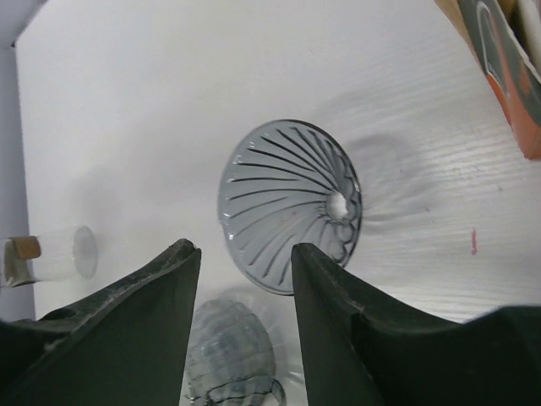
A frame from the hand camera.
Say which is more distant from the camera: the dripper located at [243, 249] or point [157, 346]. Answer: the dripper located at [243, 249]
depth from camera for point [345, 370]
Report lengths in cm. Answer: around 7.3 centimeters
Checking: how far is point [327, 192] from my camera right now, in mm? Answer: around 282 millimeters
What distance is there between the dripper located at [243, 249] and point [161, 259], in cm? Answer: around 14.4 centimeters
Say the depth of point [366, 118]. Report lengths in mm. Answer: around 281 millimeters
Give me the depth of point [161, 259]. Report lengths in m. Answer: around 0.115 meters
